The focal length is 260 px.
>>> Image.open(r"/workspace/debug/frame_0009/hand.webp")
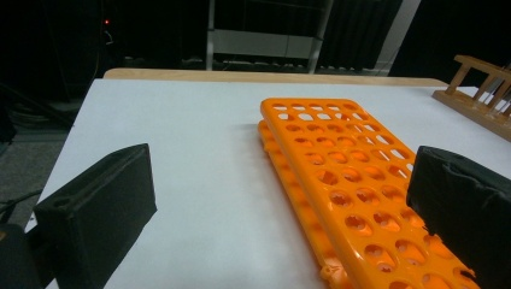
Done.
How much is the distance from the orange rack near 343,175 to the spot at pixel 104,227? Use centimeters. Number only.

18.7

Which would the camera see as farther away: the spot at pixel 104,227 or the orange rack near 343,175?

orange rack near 343,175

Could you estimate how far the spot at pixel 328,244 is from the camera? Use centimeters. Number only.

18.1

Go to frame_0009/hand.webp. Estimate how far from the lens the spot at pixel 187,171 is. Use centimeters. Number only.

25.4

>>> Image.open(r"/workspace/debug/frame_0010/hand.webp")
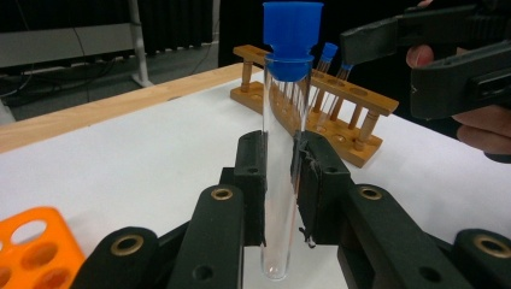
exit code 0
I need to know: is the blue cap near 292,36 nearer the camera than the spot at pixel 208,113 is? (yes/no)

Yes.

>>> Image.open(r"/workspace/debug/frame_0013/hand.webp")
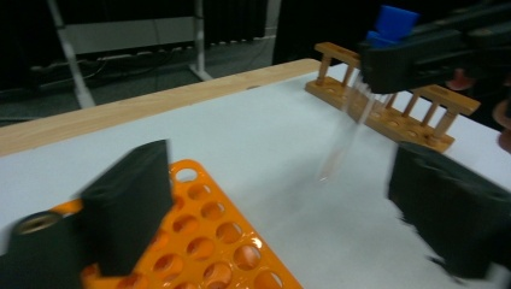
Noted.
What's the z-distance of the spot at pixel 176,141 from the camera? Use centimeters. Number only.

33.4

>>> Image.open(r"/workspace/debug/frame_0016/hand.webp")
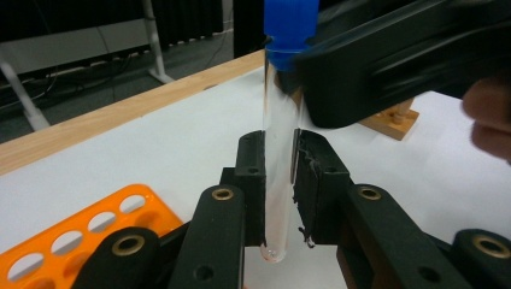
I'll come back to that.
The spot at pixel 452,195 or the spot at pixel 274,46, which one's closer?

spot at pixel 274,46

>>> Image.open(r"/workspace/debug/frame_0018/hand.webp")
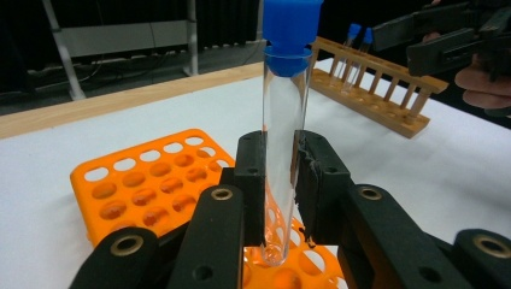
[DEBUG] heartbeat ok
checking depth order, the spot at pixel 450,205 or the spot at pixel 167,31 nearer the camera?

spot at pixel 450,205

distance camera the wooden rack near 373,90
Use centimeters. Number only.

47.7

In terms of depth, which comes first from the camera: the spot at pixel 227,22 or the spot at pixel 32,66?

spot at pixel 32,66

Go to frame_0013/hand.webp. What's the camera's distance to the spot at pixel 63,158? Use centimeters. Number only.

29.1

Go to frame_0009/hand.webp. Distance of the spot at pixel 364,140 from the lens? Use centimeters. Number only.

25.9

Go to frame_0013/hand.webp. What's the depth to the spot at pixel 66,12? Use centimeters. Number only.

146.1

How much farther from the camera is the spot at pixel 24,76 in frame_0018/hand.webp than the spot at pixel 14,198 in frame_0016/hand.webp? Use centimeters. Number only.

103.1

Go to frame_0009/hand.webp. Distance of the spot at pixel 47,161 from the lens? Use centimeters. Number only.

107.5

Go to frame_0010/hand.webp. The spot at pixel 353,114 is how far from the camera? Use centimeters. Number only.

37.4

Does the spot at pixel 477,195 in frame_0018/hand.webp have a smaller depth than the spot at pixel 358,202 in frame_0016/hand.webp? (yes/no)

No.

